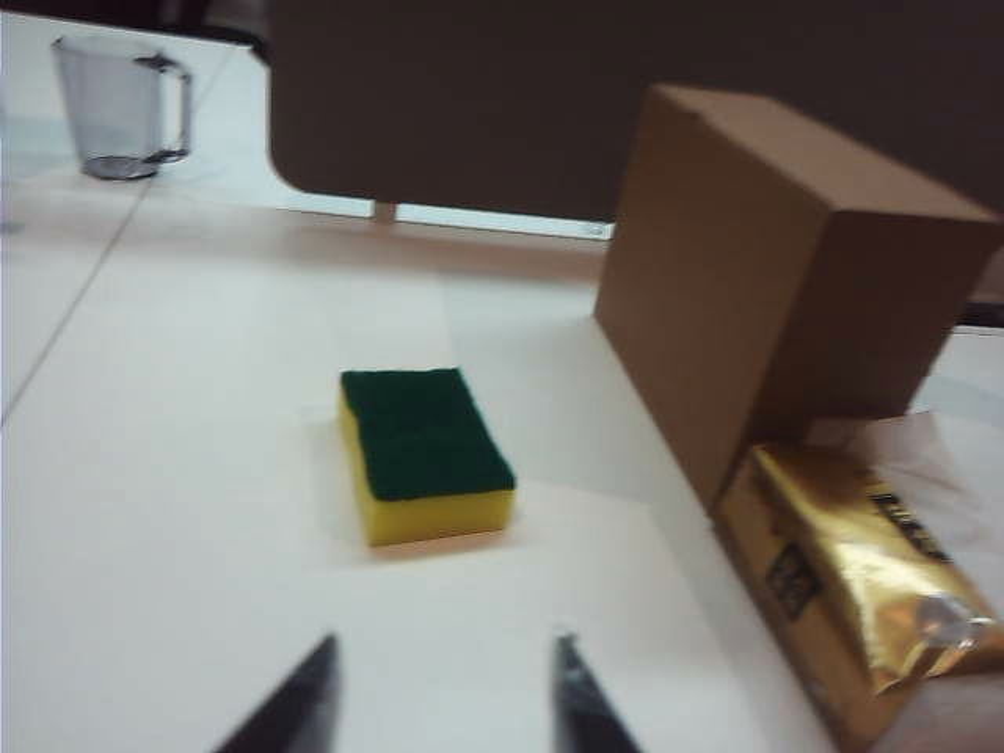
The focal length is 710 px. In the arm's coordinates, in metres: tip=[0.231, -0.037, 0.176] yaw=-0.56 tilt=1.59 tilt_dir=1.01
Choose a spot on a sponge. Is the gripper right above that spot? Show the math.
Sponge: pixel (433, 477)
Spot straight below the gripper: below the image
Error right in the image ≈ -0.015 m
Error up in the image ≈ 0.205 m
Image right, in the arm's axes = (cos(yaw), sin(yaw)) = (cos(-0.56), sin(-0.56)) = (0.847, -0.531)
Image up, in the arm's axes = (-sin(yaw), cos(yaw)) = (0.531, 0.847)
Move = error right × image right + error up × image up = -0.015 × (0.847, -0.531) + 0.205 × (0.531, 0.847) = (0.096, 0.182) m
Goal = tip + move = (0.231, -0.037) + (0.096, 0.182) = (0.327, 0.145) m
Distance to move = √(0.096² + 0.182²) = 0.206 m
Lined up (within 0.02 m)? 0.206 ≥ 0.02, so no
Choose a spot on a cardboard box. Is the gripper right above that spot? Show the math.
Cardboard box: pixel (793, 273)
Spot straight below the gripper: below the image
Error right in the image ≈ 0.134 m
Error up in the image ≈ 0.240 m
Image right, in the arm's axes = (cos(yaw), sin(yaw)) = (cos(-0.56), sin(-0.56)) = (0.847, -0.531)
Image up, in the arm's axes = (-sin(yaw), cos(yaw)) = (0.531, 0.847)
Move = error right × image right + error up × image up = 0.134 × (0.847, -0.531) + 0.240 × (0.531, 0.847) = (0.241, 0.132) m
Goal = tip + move = (0.231, -0.037) + (0.241, 0.132) = (0.472, 0.095) m
Distance to move = √(0.241² + 0.132²) = 0.275 m
Lined up (within 0.02 m)? 0.275 ≥ 0.02, so no
